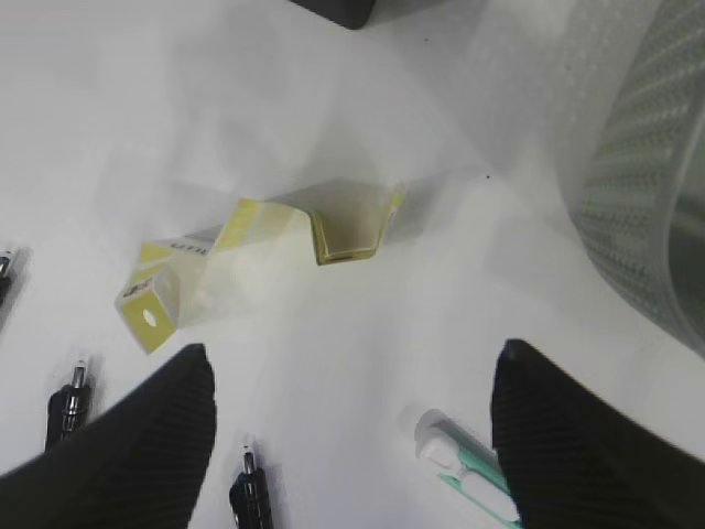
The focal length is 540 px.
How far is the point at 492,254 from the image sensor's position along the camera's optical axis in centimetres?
22.0

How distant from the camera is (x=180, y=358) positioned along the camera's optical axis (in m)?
0.106

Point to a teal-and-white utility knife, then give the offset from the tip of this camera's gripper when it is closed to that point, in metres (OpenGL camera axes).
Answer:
[463,463], offset (0.044, -0.062, -0.096)

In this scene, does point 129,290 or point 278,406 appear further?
point 278,406

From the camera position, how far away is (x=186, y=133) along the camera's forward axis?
8.70 inches

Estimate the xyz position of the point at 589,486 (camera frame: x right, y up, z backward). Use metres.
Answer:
(0.033, -0.034, -0.076)

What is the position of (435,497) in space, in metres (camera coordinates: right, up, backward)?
(0.034, -0.107, -0.230)

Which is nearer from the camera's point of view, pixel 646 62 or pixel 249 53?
pixel 646 62

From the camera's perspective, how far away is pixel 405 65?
0.215 m

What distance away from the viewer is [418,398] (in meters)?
0.226

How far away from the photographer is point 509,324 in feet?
0.728

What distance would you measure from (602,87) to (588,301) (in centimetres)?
8.4

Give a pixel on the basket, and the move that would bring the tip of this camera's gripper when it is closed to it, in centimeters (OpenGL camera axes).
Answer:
[650, 209], offset (7.6, 3.4, -1.6)

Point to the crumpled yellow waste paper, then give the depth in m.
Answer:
(277,254), 0.224 m

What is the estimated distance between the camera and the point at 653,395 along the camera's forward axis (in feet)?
0.728

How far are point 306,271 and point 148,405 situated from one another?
136mm

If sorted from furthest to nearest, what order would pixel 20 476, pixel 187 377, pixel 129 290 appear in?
pixel 129 290 > pixel 187 377 > pixel 20 476

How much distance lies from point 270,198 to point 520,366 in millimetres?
142

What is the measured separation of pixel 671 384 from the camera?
221 mm

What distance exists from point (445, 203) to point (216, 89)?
0.338 feet
